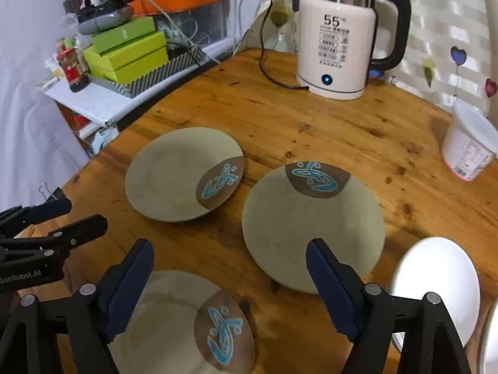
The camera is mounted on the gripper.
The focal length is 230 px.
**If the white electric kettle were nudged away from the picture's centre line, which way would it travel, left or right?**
right

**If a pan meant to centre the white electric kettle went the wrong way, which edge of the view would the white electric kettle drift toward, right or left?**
right

